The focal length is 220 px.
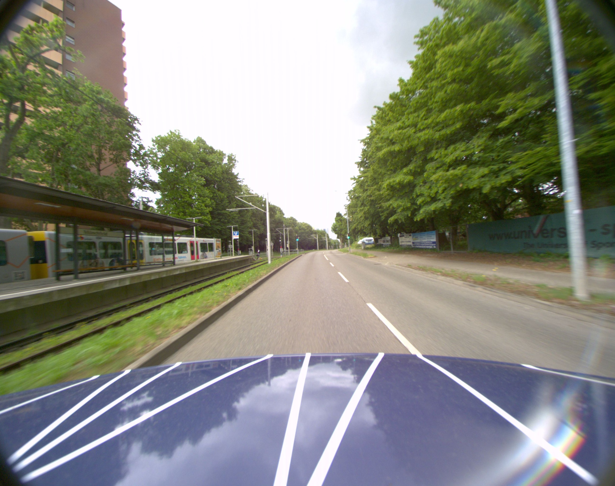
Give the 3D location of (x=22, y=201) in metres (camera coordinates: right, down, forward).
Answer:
(-9.22, -1.41, 6.96)

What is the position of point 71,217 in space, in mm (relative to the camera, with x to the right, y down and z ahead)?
(-9988, -1183, 9091)

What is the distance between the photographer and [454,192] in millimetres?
8454

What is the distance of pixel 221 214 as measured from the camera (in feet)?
126

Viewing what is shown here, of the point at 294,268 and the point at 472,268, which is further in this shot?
the point at 294,268

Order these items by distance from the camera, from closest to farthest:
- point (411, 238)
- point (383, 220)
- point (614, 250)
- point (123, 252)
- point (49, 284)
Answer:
point (614, 250) → point (49, 284) → point (123, 252) → point (383, 220) → point (411, 238)

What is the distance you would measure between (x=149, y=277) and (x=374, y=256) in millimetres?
18951

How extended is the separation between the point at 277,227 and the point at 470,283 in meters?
63.8

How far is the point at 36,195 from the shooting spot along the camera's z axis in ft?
23.5

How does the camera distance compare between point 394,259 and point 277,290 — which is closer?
point 277,290

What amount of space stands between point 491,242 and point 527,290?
8635 millimetres

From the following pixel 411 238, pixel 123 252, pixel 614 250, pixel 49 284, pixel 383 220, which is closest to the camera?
pixel 614 250

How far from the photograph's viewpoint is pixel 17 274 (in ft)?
33.1

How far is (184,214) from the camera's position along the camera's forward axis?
3472cm

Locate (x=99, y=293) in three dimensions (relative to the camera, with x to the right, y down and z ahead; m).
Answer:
(-7.77, 1.78, 8.00)

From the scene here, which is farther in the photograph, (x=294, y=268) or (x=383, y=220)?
(x=383, y=220)

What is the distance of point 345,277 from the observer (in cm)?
1034

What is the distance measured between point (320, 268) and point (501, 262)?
9.74 meters

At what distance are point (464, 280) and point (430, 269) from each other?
3275 mm

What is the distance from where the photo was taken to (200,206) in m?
32.2

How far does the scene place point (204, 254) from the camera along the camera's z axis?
25.5 metres

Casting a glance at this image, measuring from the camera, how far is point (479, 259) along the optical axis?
12367 mm

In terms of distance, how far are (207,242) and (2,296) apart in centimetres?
1961
